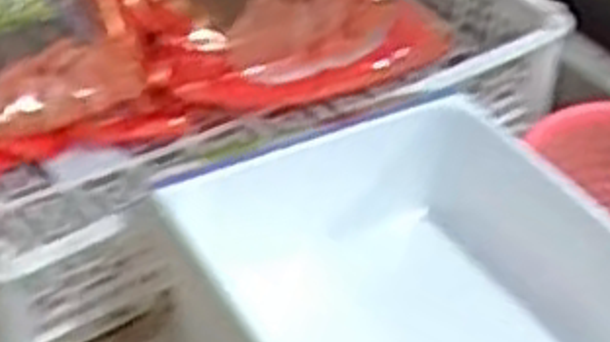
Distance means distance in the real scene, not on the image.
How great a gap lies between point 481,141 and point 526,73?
0.170 m

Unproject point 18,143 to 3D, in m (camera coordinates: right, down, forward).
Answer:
(-0.188, -0.018, 0.816)

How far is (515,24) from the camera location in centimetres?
90.4

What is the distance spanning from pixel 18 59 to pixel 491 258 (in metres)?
0.331

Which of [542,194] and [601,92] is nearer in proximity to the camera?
[542,194]

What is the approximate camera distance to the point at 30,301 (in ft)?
2.280

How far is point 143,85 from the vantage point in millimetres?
870

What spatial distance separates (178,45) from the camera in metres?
0.903

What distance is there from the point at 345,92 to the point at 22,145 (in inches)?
9.76

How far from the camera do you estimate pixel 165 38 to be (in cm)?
89.8

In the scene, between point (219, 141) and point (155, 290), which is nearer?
point (155, 290)

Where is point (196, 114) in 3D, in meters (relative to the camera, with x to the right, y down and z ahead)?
(-0.077, -0.040, 0.876)

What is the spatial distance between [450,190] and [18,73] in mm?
314

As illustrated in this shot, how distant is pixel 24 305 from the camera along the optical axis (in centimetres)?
68.8

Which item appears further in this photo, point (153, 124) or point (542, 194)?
point (153, 124)

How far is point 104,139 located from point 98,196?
1.99 inches

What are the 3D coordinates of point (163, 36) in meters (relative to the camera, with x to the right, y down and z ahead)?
(-0.103, -0.098, 0.897)

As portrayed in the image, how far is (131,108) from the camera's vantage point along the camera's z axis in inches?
33.84

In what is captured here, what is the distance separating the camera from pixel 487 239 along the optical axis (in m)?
0.712

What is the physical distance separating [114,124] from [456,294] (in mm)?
278

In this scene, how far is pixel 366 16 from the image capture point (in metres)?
0.976
